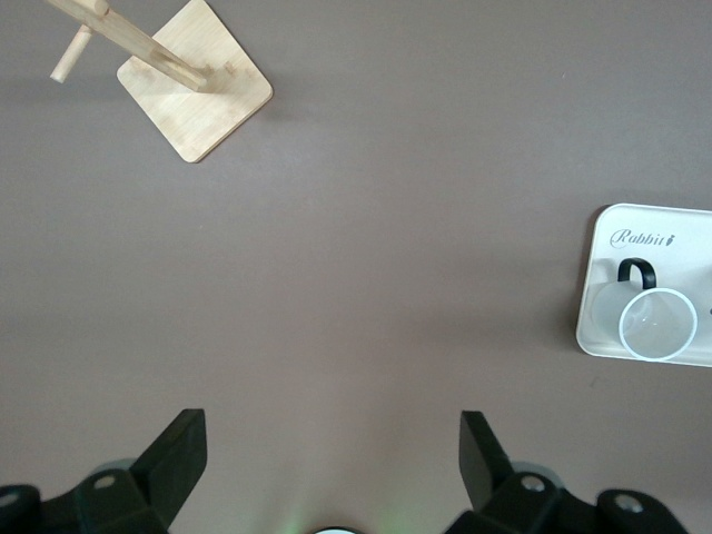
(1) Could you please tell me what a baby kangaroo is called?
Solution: A baby kangaroo is called a joey.
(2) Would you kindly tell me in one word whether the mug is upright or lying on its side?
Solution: Upright
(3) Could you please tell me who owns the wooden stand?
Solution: The photo can't show that.
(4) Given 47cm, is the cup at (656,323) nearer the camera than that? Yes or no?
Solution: No
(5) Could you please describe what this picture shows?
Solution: A grey surface is seen from above with a wooden stand with pegs at the top left, a white mug with a black handle on a white tray at the right, and black gripper parts along the bottom edge.
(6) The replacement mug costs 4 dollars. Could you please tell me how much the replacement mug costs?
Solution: The replacement mug costs 4 dollars.
